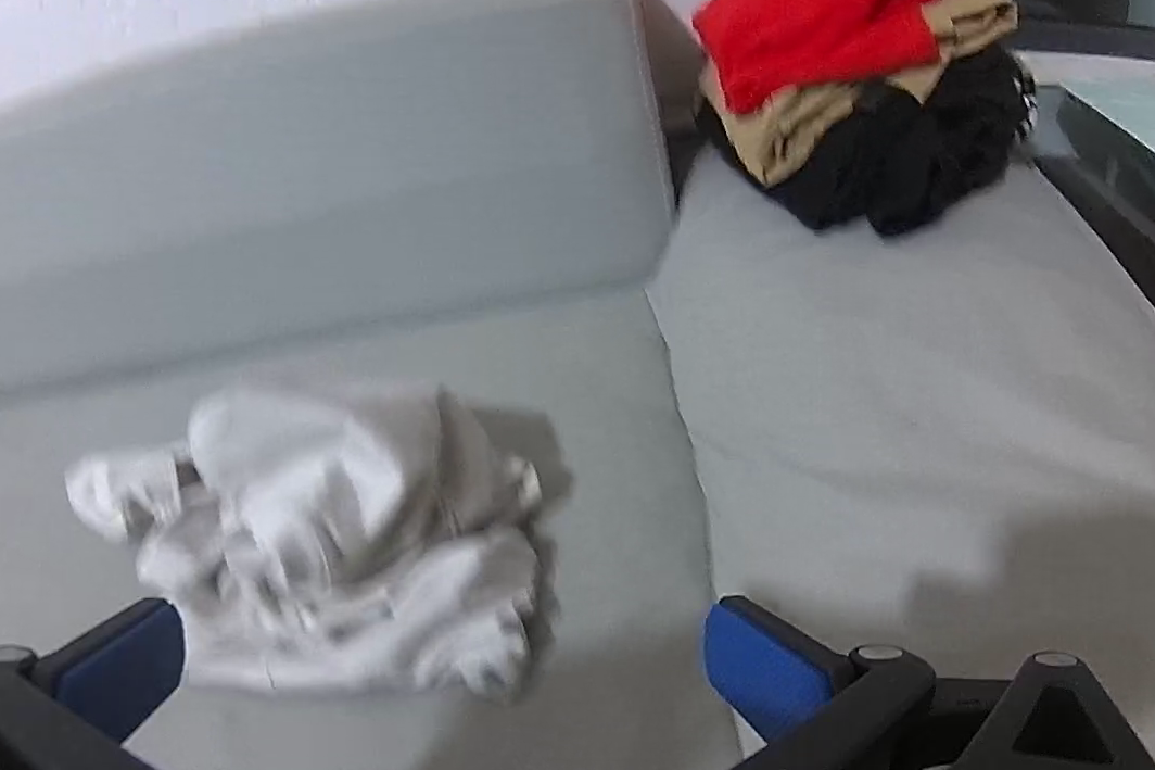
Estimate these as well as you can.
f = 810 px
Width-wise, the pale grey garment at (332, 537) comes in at 164 millimetres.
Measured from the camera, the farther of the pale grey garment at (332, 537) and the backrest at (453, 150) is the backrest.
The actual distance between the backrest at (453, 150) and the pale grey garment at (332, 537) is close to 369 millimetres.
